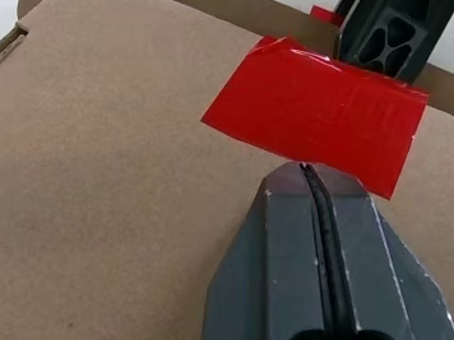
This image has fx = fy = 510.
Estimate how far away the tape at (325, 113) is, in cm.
11.6
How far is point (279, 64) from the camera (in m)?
0.124
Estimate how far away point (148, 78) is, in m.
0.116
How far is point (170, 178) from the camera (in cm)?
10.3
